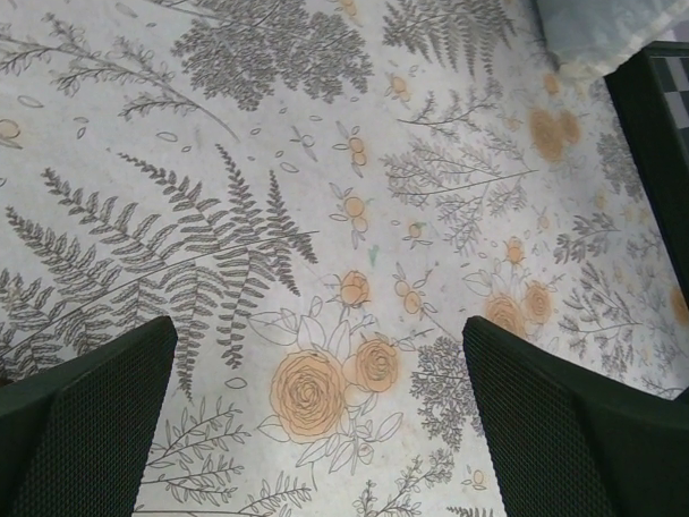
Quick one: depth of the floral cloth @ column 186, row 153 (cm)? Round it.

21cm

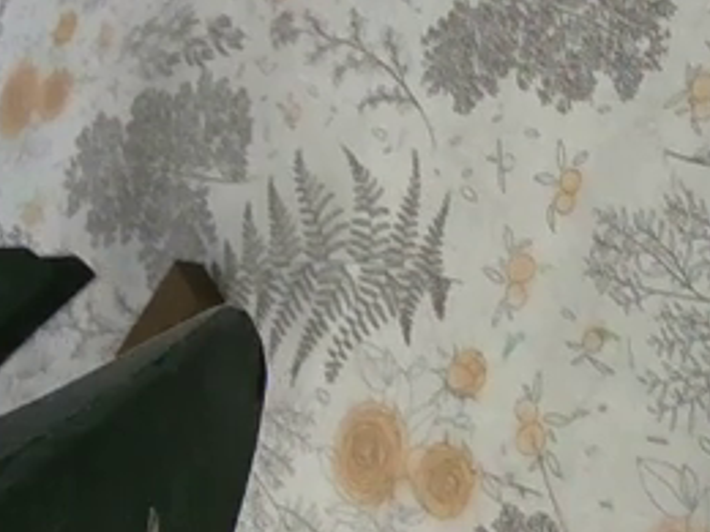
Quick one: depth of point column 222, row 470 (cm)? Round it.

14cm

